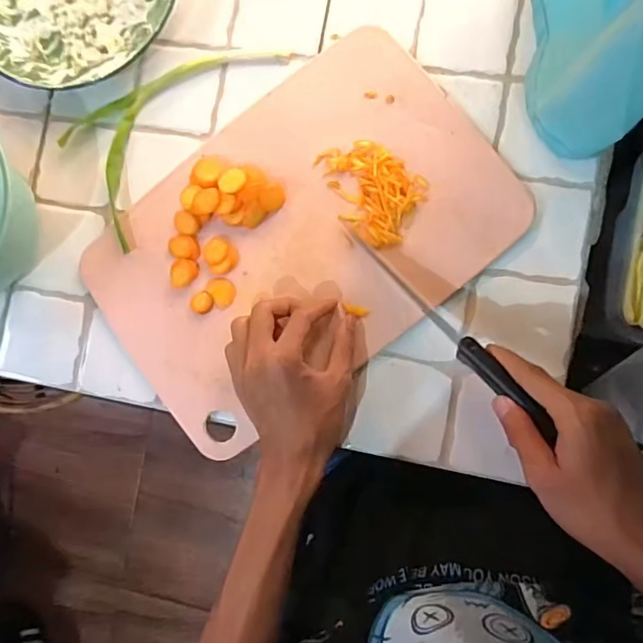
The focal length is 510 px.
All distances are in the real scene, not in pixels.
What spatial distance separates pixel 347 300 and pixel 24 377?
0.31 metres

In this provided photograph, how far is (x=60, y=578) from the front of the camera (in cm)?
148.7

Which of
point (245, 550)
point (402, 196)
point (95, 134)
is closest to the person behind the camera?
point (245, 550)

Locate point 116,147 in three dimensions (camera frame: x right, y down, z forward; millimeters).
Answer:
(-188, -160, 469)

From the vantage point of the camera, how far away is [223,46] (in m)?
0.47

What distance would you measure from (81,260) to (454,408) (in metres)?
0.36

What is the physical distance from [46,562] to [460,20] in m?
1.69

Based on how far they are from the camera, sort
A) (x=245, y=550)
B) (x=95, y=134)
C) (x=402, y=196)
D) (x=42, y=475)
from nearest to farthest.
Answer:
(x=245, y=550) → (x=402, y=196) → (x=95, y=134) → (x=42, y=475)

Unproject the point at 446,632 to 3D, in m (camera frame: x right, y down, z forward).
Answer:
(0.067, 0.168, 0.276)

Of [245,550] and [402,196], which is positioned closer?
[245,550]

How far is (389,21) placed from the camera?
0.44 metres

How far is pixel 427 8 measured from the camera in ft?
1.45

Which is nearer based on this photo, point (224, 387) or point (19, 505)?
point (224, 387)

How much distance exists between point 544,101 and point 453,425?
26.3 cm

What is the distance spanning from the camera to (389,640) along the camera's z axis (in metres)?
0.30

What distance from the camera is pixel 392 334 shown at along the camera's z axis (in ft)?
1.39

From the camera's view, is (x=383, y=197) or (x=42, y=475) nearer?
(x=383, y=197)

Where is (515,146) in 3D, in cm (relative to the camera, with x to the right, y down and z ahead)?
(16.2, -14.7, 43.0)

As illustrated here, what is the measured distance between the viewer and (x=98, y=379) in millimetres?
465

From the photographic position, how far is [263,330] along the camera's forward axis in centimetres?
39.0

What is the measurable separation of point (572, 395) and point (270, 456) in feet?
0.69

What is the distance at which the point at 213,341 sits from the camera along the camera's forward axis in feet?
1.47

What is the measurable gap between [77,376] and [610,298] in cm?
47.5
